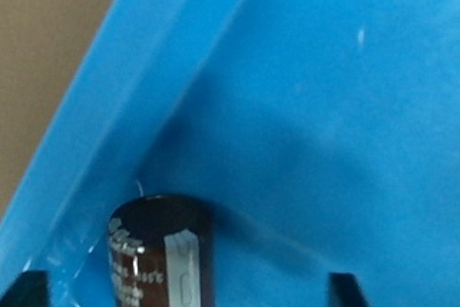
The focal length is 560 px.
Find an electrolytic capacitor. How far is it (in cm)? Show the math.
Location: (159, 284)
Edge pixels: (113, 290), (212, 288)
Apparent size = √((212 − 113)² + (290 − 288)²) = 99 px
Physical size ≈ 2.6 cm
Depth = focal length × physical size ÷ apparent size = 560 × 2.6 ÷ 99 = 14.7 cm
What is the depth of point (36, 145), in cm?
17.1
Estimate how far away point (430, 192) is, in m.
0.152
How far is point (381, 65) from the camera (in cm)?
14.2
